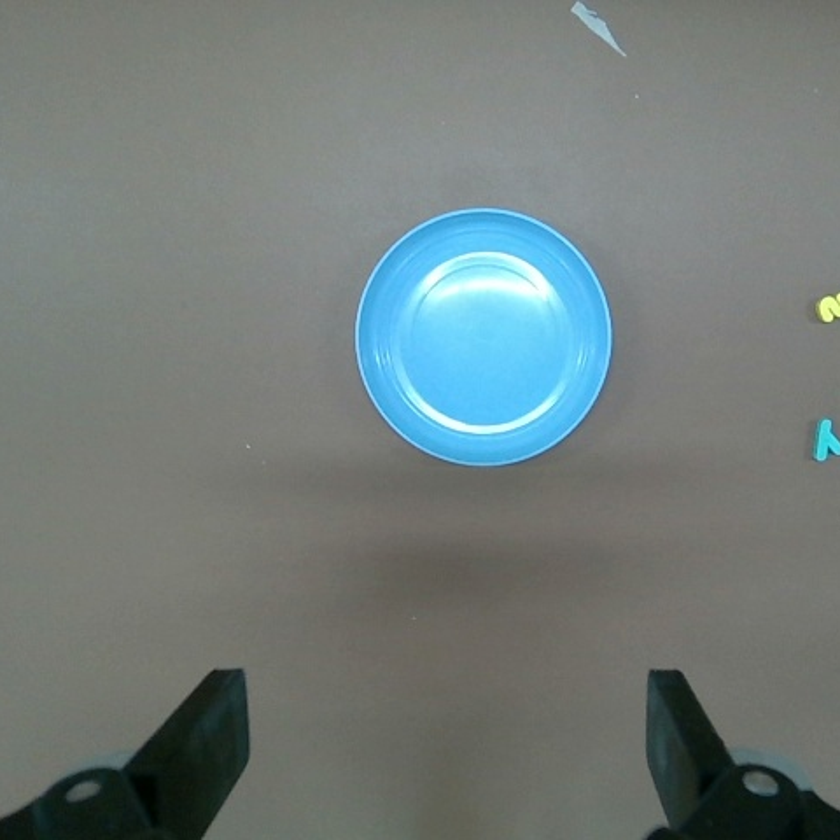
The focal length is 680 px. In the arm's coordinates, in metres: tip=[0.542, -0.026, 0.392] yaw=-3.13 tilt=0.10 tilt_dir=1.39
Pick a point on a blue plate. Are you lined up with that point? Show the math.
Blue plate: at (483, 336)
Where the gripper would land: (488, 414)
Gap right in the image ≈ -0.003 m
Gap up in the image ≈ 0.063 m
Image right, in the arm's axes = (cos(yaw), sin(yaw)) = (cos(-3.13), sin(-3.13)) = (-1.000, -0.012)
Image up, in the arm's axes = (-sin(yaw), cos(yaw)) = (0.012, -1.000)
Move = gap right × image right + gap up × image up = -0.003 × (-1.000, -0.012) + 0.063 × (0.012, -1.000) = (0.004, -0.063) m
Goal = tip + move = (0.542, -0.026) + (0.004, -0.063) = (0.546, -0.089) m
Distance to move = √(0.004² + (-0.063)²) = 0.063 m
Lined up (within 0.02 m)? 0.063 ≥ 0.02, so no
